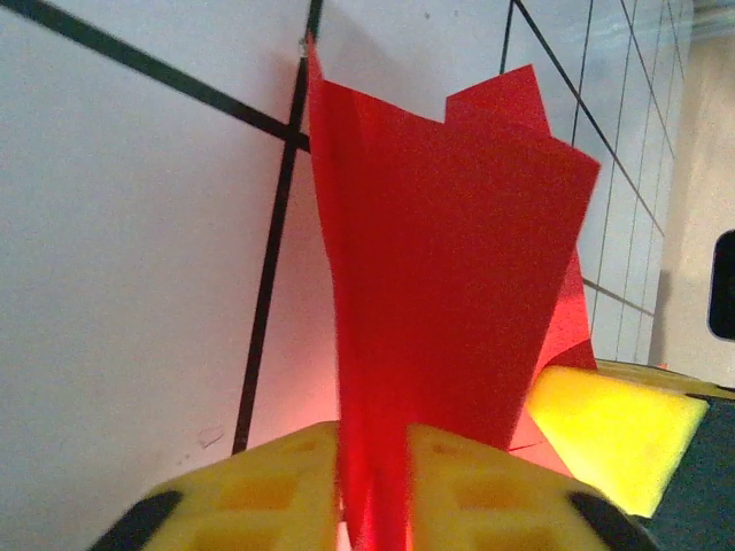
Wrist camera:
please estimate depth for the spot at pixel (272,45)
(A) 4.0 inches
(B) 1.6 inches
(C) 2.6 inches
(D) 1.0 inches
(A)
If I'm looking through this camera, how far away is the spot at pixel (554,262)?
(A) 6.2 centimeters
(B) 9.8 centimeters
(B)
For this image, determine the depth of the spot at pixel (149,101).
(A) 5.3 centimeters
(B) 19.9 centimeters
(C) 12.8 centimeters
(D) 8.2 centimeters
(D)
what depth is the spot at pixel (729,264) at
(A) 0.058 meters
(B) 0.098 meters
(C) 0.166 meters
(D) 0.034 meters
(C)
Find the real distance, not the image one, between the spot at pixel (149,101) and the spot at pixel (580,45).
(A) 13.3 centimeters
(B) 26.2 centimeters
(B)
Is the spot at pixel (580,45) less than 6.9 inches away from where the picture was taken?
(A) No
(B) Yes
(A)
